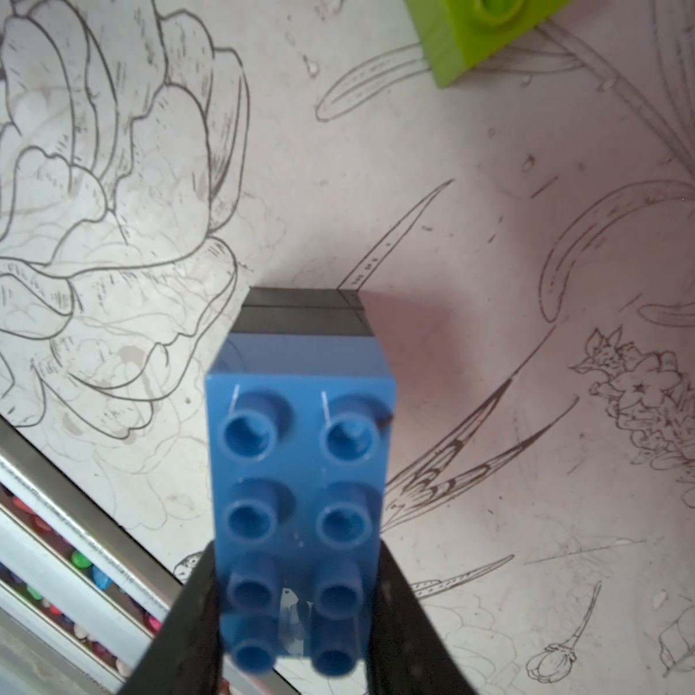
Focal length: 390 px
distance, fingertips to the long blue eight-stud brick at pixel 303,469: 1.7 in.
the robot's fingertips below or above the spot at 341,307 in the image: Below.
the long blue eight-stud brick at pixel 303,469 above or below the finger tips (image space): Above.
